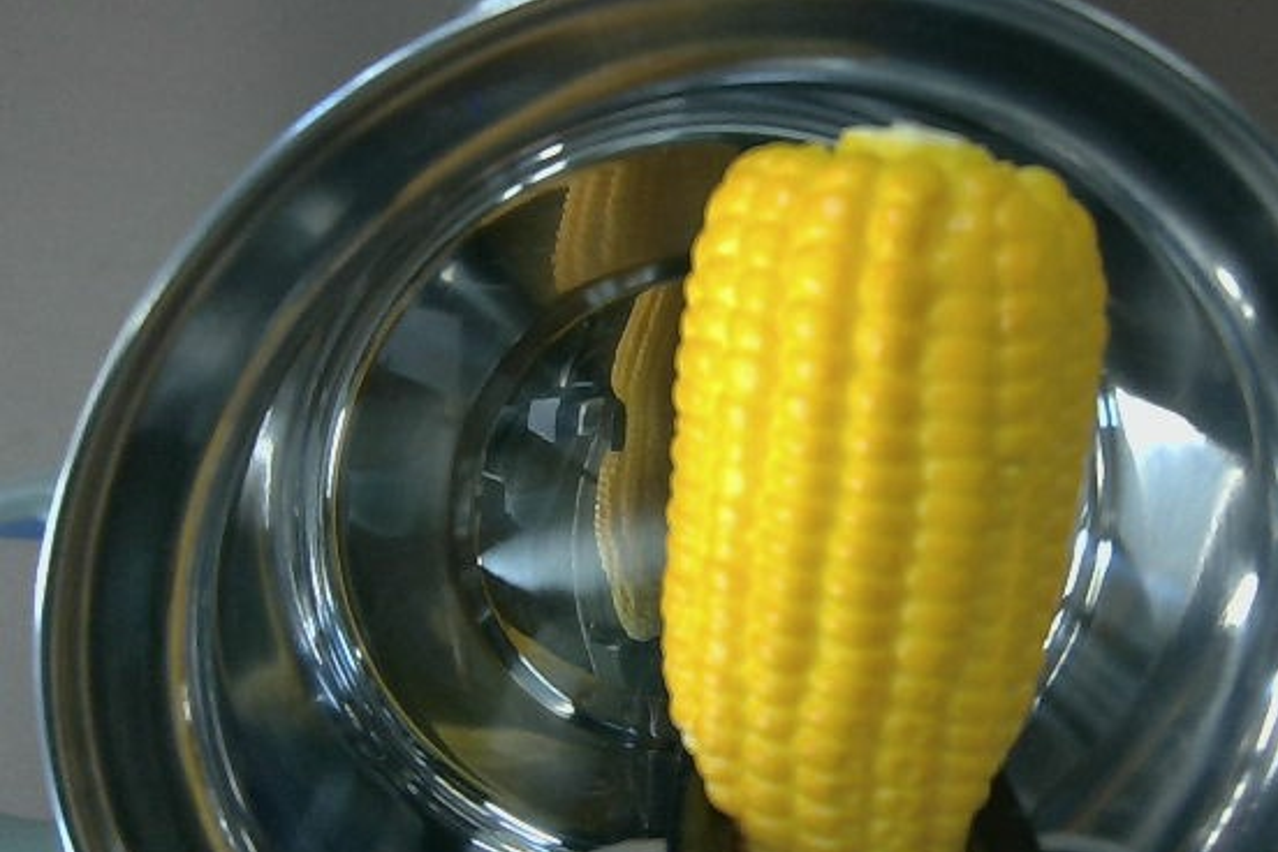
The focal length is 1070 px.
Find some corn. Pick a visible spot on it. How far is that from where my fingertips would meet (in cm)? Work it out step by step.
Where the fingertips would meet: pixel (829, 793), depth ≈ 16.0 cm
Corn: pixel (892, 336), depth ≈ 11.4 cm
Ahead = object depth − fingertip depth = 11.4 − 16.0 = -4.6 cm
Right of the fingertips ≈ 0.3 cm
Down from the fingertips ≈ -6.6 cm
Distance = √(ahead² + right² + down²) = √((-4.6)² + 0.3² + (-6.6)²) = 8.1 cm
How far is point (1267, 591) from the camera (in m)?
0.199
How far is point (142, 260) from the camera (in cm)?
27.7
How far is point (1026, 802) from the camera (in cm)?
22.3
